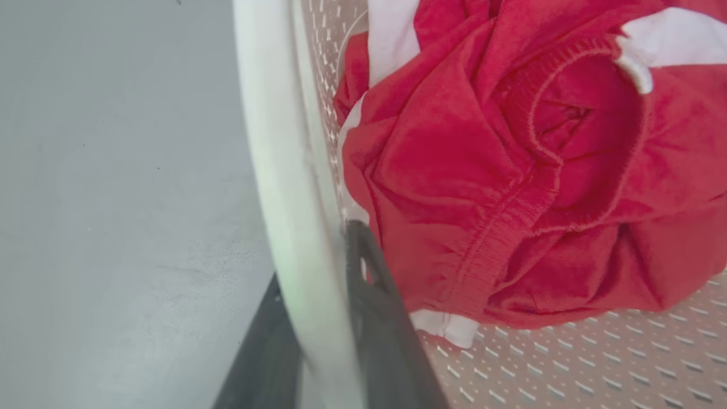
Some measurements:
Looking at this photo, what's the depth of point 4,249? 0.251 meters.
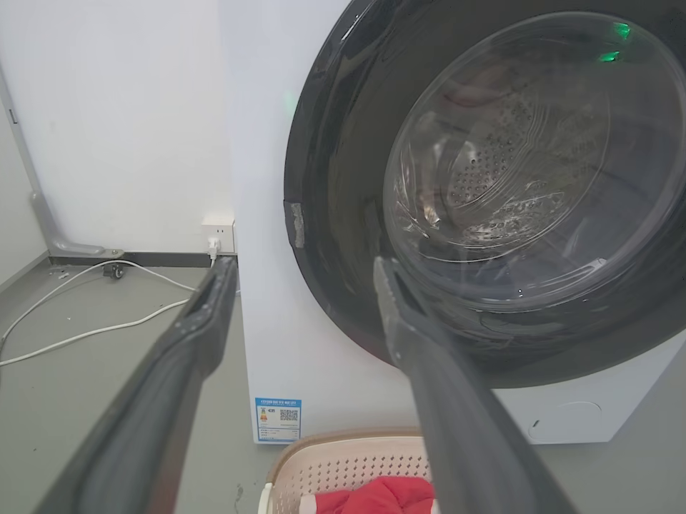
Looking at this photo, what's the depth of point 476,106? 0.355 meters.
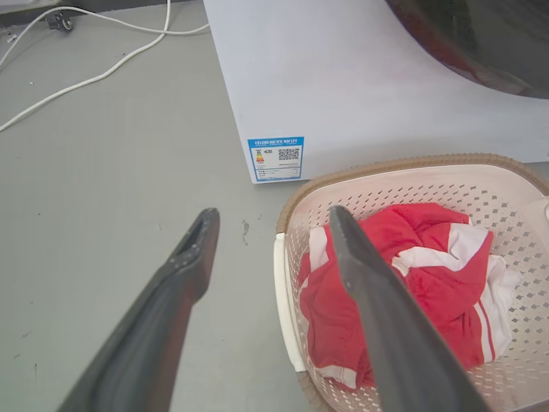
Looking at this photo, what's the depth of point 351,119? 0.319 meters.
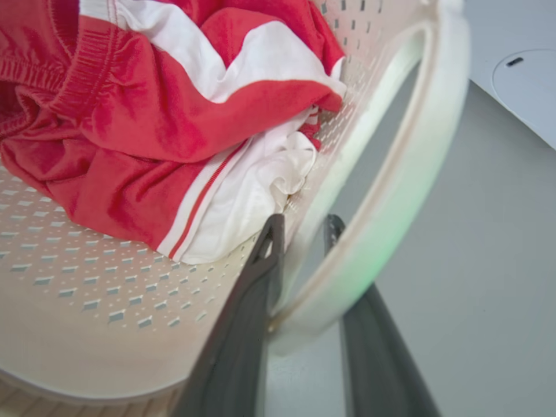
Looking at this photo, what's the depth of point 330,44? 0.196 meters.
